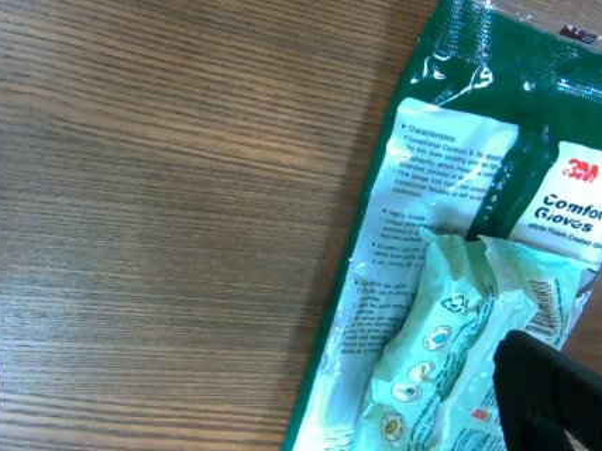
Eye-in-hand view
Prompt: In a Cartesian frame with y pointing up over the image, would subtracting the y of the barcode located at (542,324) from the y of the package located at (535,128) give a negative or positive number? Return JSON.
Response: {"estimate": "positive"}

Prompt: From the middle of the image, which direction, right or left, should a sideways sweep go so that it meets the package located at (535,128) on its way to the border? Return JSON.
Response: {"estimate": "right"}

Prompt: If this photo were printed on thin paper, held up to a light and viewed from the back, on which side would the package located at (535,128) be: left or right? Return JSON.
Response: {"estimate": "left"}

